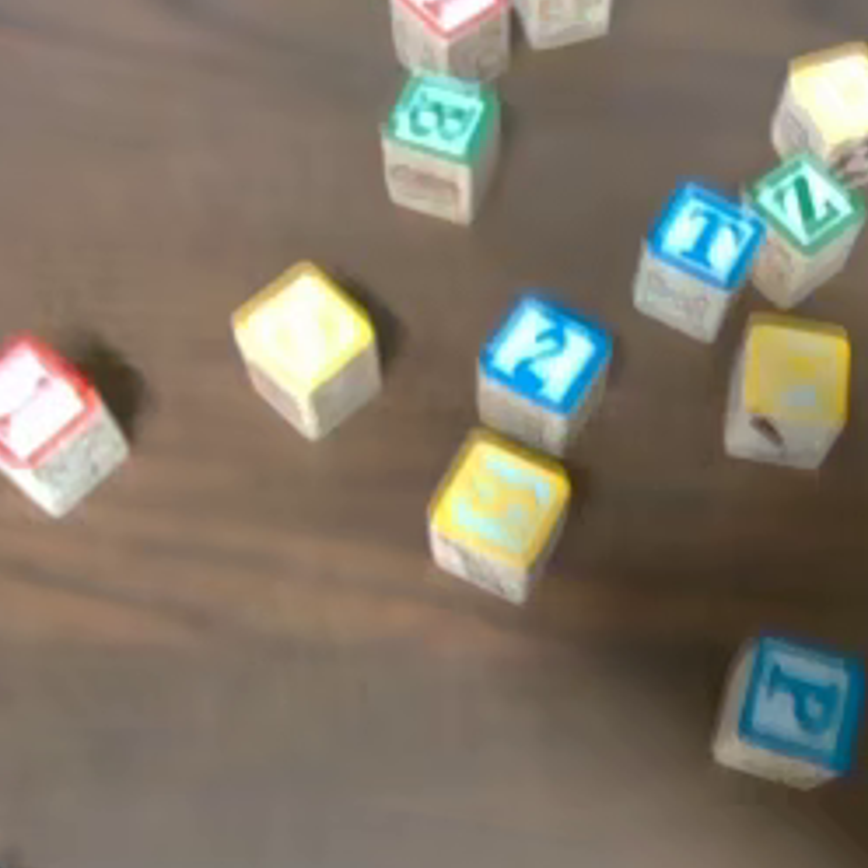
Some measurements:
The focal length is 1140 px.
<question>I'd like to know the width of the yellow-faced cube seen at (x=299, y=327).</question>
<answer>Somewhere near 3.9 cm.</answer>
